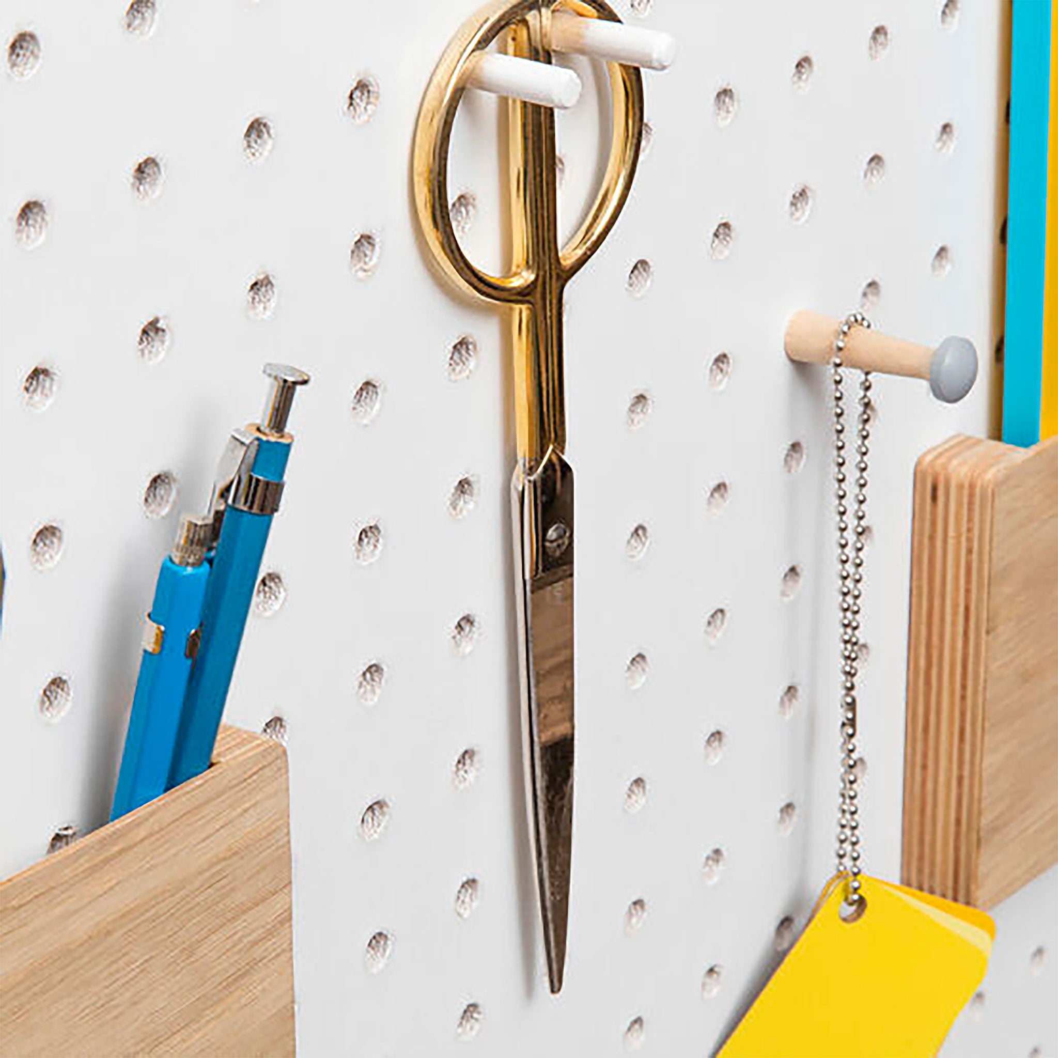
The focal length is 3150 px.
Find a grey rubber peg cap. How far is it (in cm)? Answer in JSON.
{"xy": [953, 369], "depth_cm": 67.9}
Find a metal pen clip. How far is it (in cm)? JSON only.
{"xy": [230, 475], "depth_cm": 58.0}
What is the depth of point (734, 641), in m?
0.729
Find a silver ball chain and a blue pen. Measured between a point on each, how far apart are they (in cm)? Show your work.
Silver ball chain: at (848, 587), depth: about 75.1 cm
Blue pen: at (235, 564), depth: about 57.9 cm
Gap in the image plane: about 13.0 cm
Depth gap = 75.1 - 57.9 = 17.2 cm
Straight-line distance = sqrt(gap in the image plane^2 + depth gap^2) = sqrt(13.0^2 + 17.2^2) = 21.6 cm
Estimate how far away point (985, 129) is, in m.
0.753
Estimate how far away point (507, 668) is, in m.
0.675
